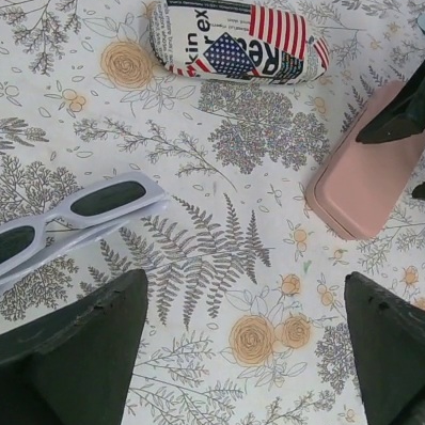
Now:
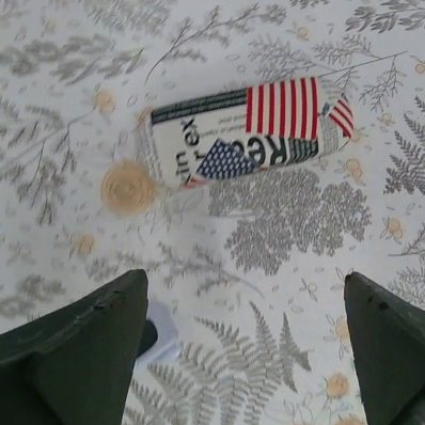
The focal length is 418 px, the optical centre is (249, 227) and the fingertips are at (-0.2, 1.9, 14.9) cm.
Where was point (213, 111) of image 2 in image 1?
[222, 11]
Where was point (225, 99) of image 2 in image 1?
[233, 6]
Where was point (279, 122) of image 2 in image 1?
[276, 36]
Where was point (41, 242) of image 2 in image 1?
[30, 88]
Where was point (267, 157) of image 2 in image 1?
[263, 61]
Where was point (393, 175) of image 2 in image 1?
[348, 119]
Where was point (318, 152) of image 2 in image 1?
[301, 72]
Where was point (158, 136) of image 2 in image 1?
[173, 15]
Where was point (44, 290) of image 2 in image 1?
[26, 135]
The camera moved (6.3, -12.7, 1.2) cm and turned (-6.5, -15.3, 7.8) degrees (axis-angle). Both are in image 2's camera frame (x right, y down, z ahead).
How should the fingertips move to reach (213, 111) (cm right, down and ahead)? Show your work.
Match in image 1: (222, 11)
Lens distortion: small
Corrected for the turn = (222, 11) rotated by (6.5, 15.3, -7.8) degrees = (301, -57)
Parallax in y = -57 - 111 = -168 px
Pixels from centre = -57 - 227 = -284 px
Depth = (focal length · move down - pixels from centre · move ahead) / parallax = (418 · (-12.7) - (-284) · 1.2) / (-168) = (-5308.6 - (-340.8)) / (-168) = -4967.8 / (-168) = 29.6 cm
Right of the camera = (x - centre x) · depth / focal length = (213 - 249) · 29.6 / 418 = -2.5 cm
Down from the camera = (y - centre y) · depth / focal length = (111 - 227) · 29.6 / 418 = -8.2 cm
Offset = (right, down, depth) - fingertips = (-2.5, -8.2, 29.6) - (-0.2, 1.9, 14.9) = (-2.3, -10.1, 14.7) cm
Between the fingers? no
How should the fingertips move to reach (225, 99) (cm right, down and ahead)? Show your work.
Match in image 1: (233, 6)
Lens distortion: small
Corrected for the turn = (233, 6) rotated by (6.5, 15.3, -7.8) degrees = (312, -67)
Parallax in y = -67 - 99 = -166 px
Pixels from centre = -67 - 227 = -294 px
Depth = (focal length · move down - pixels from centre · move ahead) / parallax = (418 · (-12.7) - (-294) · 1.2) / (-166) = (-5308.6 - (-352.8)) / (-166) = -4955.8 / (-166) = 29.9 cm
Right of the camera = (x - centre x) · depth / focal length = (225 - 249) · 29.9 / 418 = -1.7 cm
Down from the camera = (y - centre y) · depth / focal length = (99 - 227) · 29.9 / 418 = -9.2 cm
Offset = (right, down, depth) - fingertips = (-1.7, -9.2, 29.9) - (-0.2, 1.9, 14.9) = (-1.5, -11.1, 15.0) cm
Between the fingers? no
